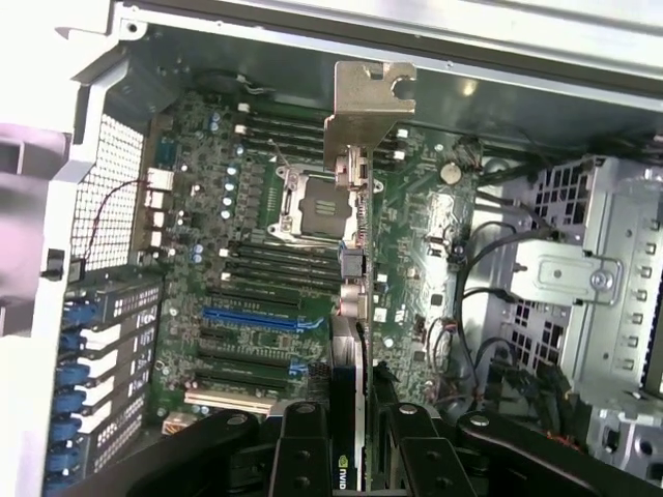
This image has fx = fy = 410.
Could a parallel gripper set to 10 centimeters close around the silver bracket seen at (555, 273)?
yes
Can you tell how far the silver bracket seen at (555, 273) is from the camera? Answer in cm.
32.0 centimeters
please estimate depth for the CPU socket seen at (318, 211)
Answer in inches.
15.3 inches
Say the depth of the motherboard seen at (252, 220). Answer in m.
0.387 meters
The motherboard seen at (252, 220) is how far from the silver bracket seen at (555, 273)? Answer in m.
0.265 meters
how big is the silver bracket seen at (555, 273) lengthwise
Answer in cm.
8.6 centimeters
